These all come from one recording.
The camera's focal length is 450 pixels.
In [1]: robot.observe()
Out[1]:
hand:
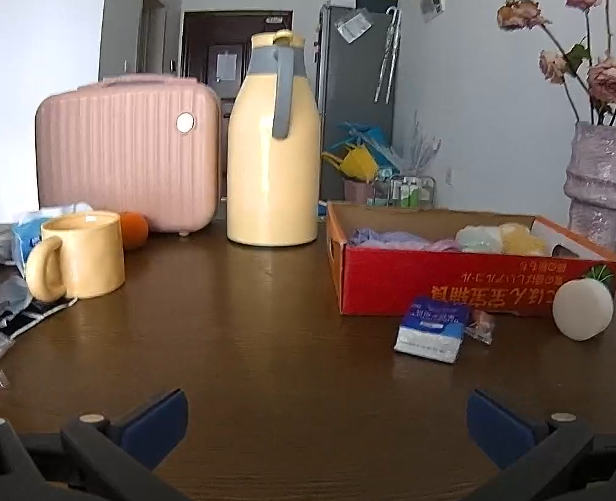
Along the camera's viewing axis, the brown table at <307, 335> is 15.3 inches out.
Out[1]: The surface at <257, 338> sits 14.9 inches from the camera.
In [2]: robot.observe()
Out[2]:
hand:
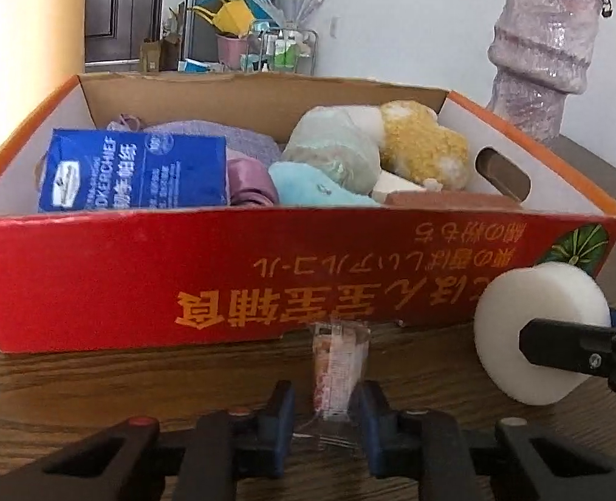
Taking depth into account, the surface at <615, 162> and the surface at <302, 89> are 21.0 inches apart.
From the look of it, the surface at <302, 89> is 13.8 inches from the camera.
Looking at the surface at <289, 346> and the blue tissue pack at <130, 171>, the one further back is the surface at <289, 346>.
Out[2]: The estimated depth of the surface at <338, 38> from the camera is 64.8 inches.
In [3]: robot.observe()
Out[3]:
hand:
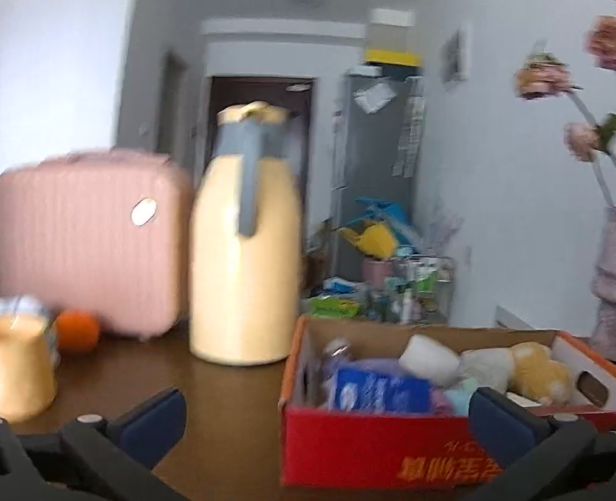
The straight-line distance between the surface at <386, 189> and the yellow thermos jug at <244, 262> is 105.9 inches.
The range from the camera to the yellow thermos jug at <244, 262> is 20.1 inches.
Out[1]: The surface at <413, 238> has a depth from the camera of 23.0 inches.
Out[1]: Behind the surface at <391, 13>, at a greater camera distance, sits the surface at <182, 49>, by 60.4 inches.
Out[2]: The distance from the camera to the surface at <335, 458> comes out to 5.8 inches.
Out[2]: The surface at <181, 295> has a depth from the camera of 6.5 inches.
